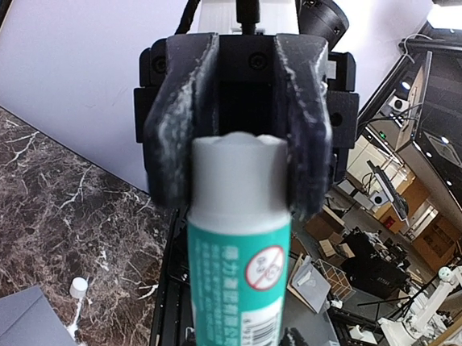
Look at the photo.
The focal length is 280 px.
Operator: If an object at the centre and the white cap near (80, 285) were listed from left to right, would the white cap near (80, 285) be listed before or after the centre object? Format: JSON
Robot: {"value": "before"}
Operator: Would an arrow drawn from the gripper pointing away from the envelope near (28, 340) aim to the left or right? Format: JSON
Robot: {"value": "right"}
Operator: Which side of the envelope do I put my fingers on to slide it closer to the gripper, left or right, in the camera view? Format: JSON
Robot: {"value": "left"}
